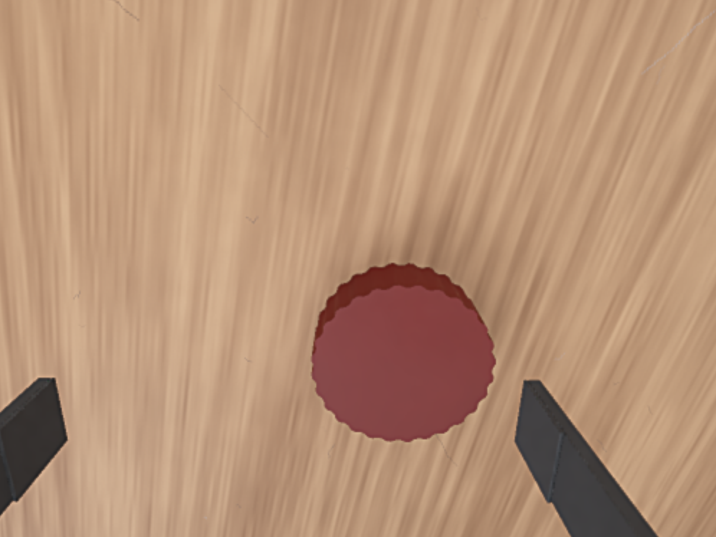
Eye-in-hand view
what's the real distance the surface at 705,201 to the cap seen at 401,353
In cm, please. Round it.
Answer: 10 cm
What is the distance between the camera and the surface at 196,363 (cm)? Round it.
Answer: 15 cm
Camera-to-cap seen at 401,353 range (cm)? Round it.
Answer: 13 cm
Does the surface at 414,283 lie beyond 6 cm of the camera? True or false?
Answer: true
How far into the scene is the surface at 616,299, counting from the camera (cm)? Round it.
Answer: 14 cm
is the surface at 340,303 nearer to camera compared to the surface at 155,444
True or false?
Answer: true
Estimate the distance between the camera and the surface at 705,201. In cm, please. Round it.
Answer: 13 cm
